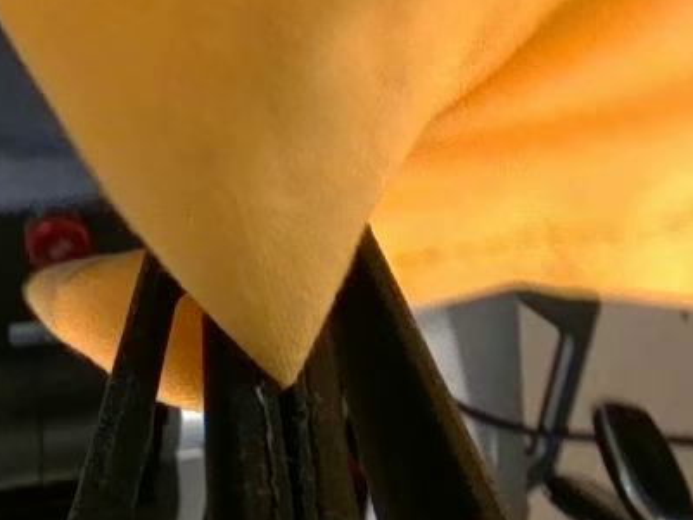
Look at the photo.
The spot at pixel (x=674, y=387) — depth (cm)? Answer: Looks like 100.6 centimeters.
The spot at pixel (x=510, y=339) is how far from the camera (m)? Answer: The spot at pixel (x=510, y=339) sits about 0.583 meters away.
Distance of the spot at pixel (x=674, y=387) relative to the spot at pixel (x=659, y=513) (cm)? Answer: Just about 64.6 centimeters.
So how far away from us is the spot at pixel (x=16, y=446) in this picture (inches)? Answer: Estimated at 21.9 inches.
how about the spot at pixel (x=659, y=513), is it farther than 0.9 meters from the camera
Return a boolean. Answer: False
